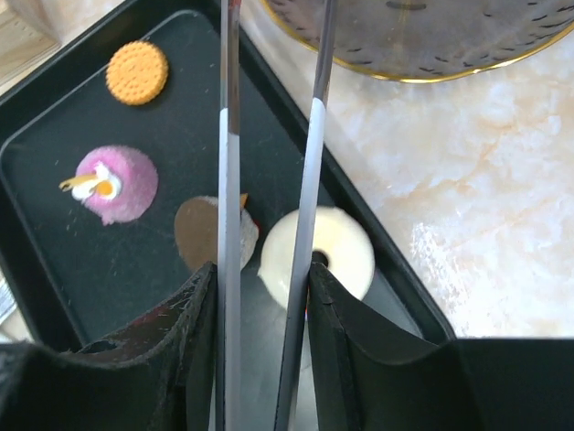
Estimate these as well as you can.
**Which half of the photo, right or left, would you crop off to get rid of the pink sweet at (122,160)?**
Left

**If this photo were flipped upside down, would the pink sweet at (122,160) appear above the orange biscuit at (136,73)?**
Yes

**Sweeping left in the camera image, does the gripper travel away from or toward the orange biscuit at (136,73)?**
Toward

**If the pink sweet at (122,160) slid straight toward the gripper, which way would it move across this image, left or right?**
Right

